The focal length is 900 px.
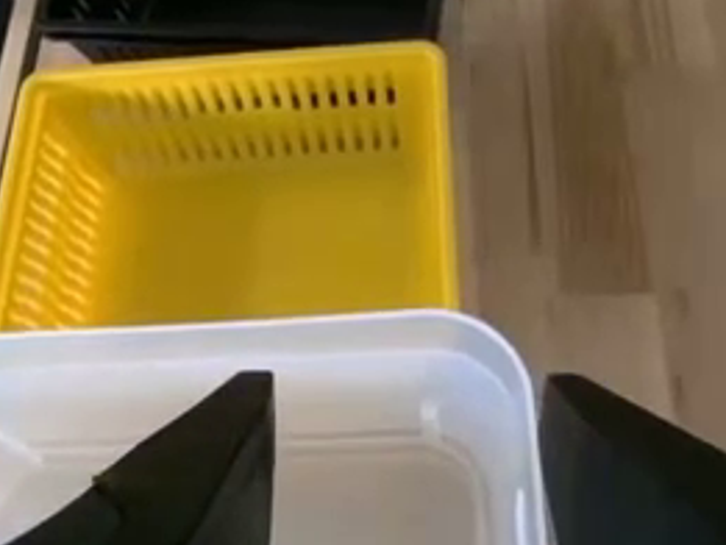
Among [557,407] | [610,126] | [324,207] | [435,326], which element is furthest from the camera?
[610,126]

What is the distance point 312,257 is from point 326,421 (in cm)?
8.2

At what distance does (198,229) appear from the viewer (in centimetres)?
37.4

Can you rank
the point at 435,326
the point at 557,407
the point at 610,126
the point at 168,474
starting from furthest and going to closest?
the point at 610,126
the point at 435,326
the point at 557,407
the point at 168,474

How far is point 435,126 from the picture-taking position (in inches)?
12.10

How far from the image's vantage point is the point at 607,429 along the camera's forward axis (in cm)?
8.9

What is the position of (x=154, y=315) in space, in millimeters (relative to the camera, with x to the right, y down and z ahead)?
(-85, 17, 363)

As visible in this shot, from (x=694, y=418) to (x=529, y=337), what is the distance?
71mm

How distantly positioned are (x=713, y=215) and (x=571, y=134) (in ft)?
0.239

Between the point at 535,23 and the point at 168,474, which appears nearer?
the point at 168,474

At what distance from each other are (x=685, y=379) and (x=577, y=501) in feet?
0.959

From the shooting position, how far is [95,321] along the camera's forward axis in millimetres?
358

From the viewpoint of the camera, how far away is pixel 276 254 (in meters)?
0.367

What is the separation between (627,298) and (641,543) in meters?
0.314

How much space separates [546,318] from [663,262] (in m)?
0.056

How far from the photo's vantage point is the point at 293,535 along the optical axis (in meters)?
0.314

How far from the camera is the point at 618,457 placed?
0.084 metres

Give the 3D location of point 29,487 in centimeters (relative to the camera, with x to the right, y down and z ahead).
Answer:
(-12.3, 8.0, 33.0)

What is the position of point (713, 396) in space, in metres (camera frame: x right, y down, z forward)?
(0.139, 0.049, 0.361)

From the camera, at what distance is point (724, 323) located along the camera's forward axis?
373mm

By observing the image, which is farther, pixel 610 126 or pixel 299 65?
pixel 610 126

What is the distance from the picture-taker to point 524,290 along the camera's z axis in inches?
15.34

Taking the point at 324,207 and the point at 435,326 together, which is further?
the point at 324,207
